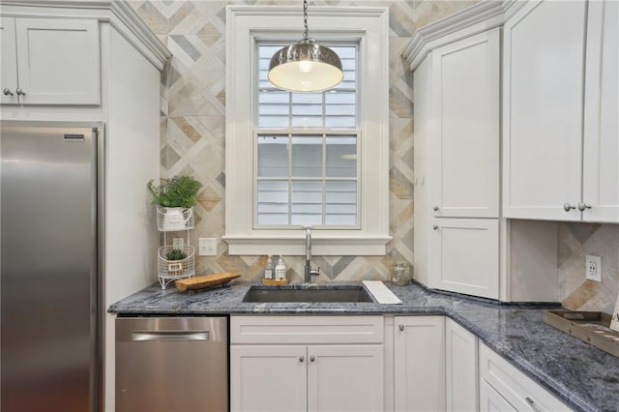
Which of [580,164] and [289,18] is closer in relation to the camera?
[580,164]

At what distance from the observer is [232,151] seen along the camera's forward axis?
216 cm

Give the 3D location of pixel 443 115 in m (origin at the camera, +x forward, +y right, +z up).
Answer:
(1.83, 0.79, 0.54)

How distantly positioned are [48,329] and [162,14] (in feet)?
6.92

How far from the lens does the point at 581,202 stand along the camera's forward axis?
1.19 metres

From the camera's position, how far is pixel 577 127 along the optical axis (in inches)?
47.4

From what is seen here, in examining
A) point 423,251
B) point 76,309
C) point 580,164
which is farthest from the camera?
point 423,251

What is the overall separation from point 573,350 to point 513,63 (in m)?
1.33

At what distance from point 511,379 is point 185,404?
59.0 inches

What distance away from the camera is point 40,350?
4.93 feet

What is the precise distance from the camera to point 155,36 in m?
1.94

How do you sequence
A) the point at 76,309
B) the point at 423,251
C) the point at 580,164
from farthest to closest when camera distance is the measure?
1. the point at 423,251
2. the point at 76,309
3. the point at 580,164

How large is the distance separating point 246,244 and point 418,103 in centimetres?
153

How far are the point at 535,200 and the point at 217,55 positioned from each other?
215 cm

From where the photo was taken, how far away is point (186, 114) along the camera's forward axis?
219 centimetres

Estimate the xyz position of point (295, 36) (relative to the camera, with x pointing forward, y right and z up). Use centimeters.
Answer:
(220, -10, 121)

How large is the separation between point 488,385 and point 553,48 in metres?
1.46

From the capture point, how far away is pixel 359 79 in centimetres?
224

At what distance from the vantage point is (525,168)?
4.84 ft

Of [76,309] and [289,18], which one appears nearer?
[76,309]

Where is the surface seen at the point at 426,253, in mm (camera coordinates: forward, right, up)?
(1952, 738, -303)

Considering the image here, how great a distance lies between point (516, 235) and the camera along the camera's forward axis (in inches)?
64.9

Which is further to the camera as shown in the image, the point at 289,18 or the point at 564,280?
the point at 289,18
